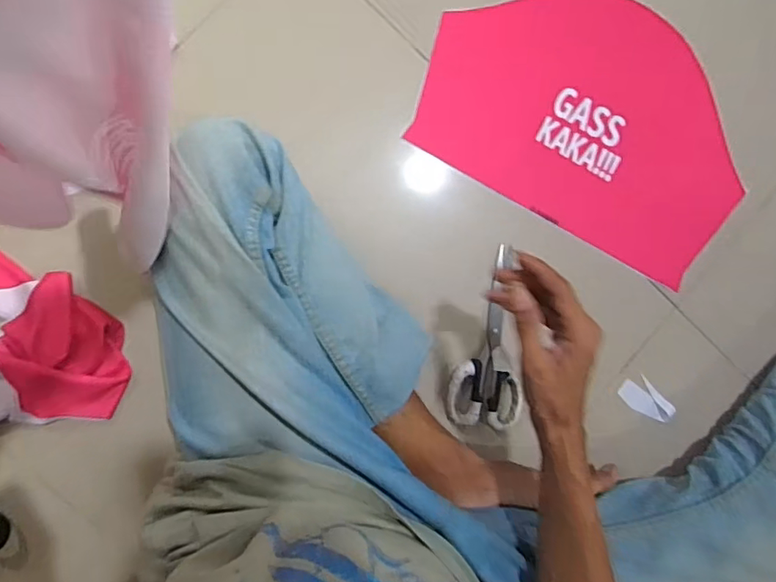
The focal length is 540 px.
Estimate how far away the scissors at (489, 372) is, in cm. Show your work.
Opposite edges: (505, 243), (478, 424)
Real span parallel to the image plane: about 20.4 cm
Span in the image = sqrt((505 - 478)^2 + (424 - 243)^2) = 183 px
Distance from the camera = focal length * real span / span in the image = 540 * 20.4 / 183 = 60.2 cm
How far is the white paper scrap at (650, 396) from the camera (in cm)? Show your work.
Opposite edges: (625, 379), (666, 421)
Real span parallel to the image plane: about 6.8 cm
Span in the image = sqrt((666 - 625)^2 + (421 - 379)^2) = 59 px
Distance from the camera = focal length * real span / span in the image = 540 * 6.8 / 59 = 62.2 cm
